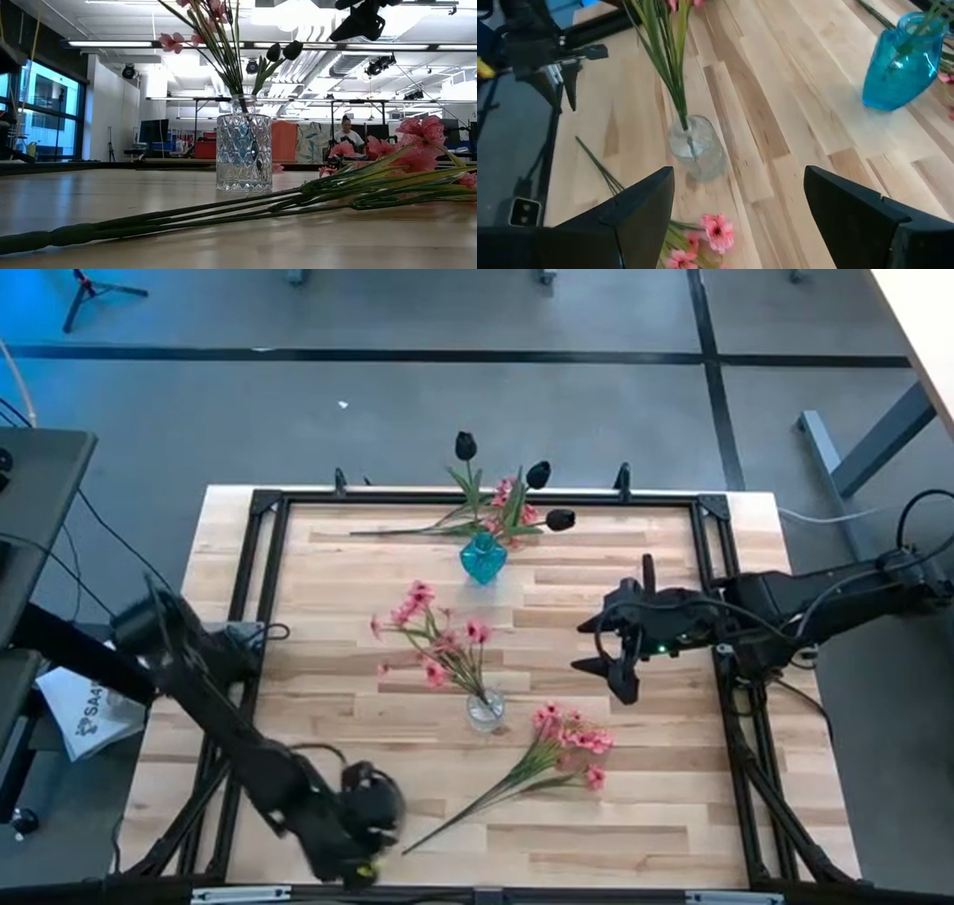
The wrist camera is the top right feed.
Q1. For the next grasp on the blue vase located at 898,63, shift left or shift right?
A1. Should be right.

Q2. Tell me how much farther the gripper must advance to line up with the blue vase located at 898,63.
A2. Roughly 19.5 cm.

